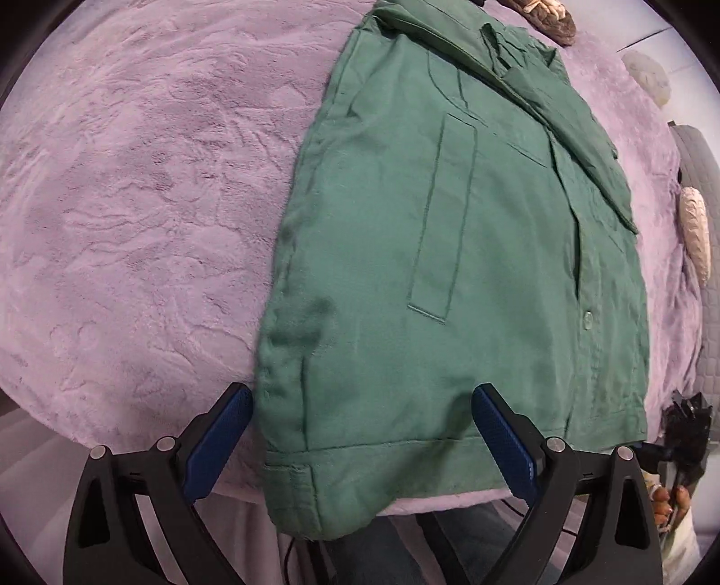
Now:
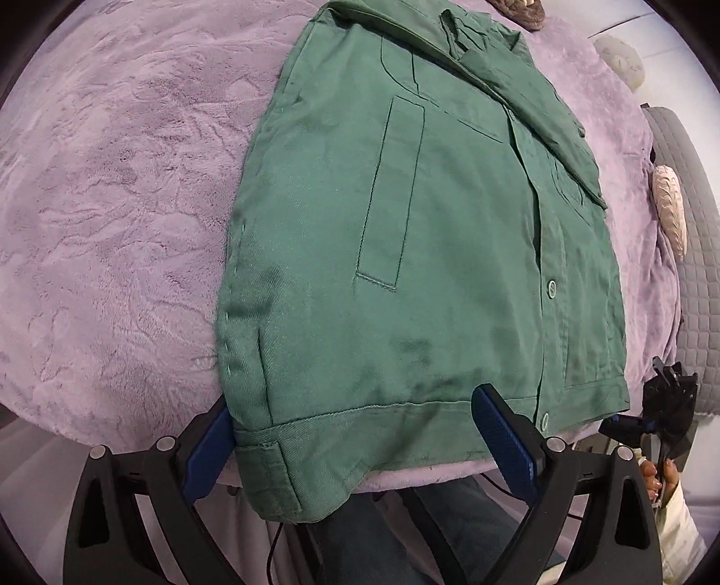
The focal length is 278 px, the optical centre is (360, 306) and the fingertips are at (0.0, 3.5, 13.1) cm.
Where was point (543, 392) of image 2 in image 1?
[572, 425]
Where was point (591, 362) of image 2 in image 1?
[616, 392]
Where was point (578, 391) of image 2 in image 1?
[601, 421]
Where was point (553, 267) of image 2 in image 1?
[590, 298]
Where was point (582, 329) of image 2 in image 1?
[611, 360]
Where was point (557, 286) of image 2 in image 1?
[593, 318]
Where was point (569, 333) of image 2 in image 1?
[600, 364]
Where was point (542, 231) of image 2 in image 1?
[581, 262]
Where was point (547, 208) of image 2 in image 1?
[587, 237]
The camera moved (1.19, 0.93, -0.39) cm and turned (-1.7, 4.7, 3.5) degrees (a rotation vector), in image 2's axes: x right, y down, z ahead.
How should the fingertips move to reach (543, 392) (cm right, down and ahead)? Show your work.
In image 1: (572, 425)
Lens distortion: too large to triangulate
Depth ≈ 16.6 cm
Right of the camera ≈ 13.5 cm
Down from the camera ≈ 6.4 cm
From the fingertips = (right, down, depth) - fingertips = (13.5, 6.4, 16.6) - (0.0, 3.5, 13.1) = (13.5, 2.9, 3.5) cm
Between the fingers? no
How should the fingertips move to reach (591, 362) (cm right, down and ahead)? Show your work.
In image 1: (616, 392)
Lens distortion: too large to triangulate
Depth ≈ 20.6 cm
Right of the camera ≈ 23.5 cm
Down from the camera ≈ 5.7 cm
From the fingertips = (right, down, depth) - fingertips = (23.5, 5.7, 20.6) - (0.0, 3.5, 13.1) = (23.5, 2.2, 7.5) cm
Between the fingers? no
